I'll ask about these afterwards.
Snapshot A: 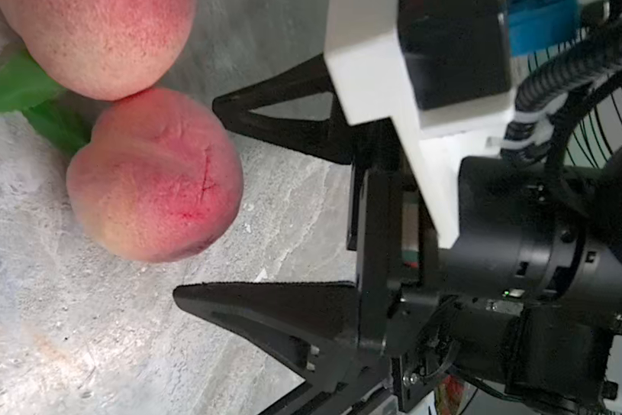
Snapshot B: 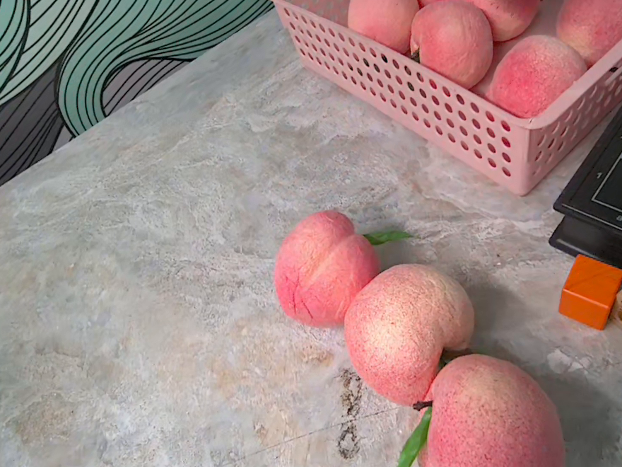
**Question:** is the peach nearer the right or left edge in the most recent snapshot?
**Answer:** right

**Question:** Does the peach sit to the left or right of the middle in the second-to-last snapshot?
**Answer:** left

